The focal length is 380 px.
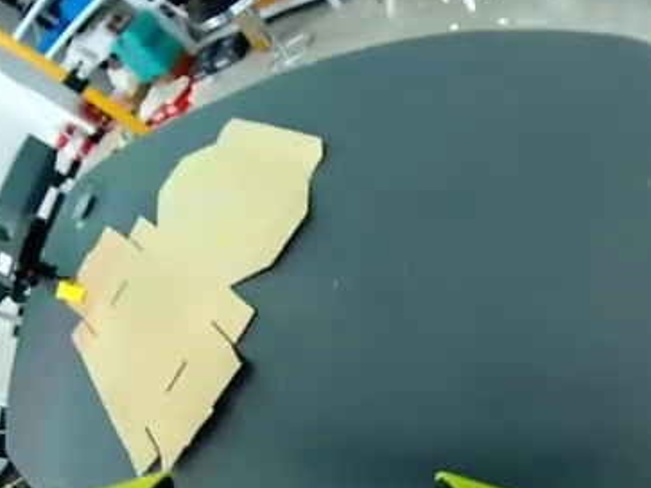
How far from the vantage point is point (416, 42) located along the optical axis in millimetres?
424

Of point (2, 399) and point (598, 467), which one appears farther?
point (2, 399)

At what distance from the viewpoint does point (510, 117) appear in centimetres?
31.3

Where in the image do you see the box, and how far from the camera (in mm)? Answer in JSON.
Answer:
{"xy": [187, 259], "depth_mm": 416}

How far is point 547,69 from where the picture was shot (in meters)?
0.321

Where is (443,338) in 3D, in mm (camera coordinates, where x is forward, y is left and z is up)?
(252, -85, -64)

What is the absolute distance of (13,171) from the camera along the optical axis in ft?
3.581

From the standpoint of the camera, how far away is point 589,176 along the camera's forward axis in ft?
0.835

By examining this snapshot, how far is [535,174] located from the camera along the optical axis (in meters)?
0.277

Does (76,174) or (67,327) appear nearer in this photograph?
(67,327)

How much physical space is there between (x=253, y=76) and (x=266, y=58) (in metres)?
0.172

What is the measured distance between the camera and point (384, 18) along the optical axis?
1.845 metres

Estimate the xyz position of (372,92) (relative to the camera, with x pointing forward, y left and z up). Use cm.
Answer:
(40.9, -5.4, 17.8)

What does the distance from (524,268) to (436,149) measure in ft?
0.451

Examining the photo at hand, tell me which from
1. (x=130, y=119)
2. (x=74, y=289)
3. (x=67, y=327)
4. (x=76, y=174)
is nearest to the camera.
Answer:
(x=74, y=289)

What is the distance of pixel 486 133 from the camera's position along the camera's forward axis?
0.316m

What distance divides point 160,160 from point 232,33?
7.577 feet

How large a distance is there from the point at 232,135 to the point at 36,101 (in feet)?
11.119
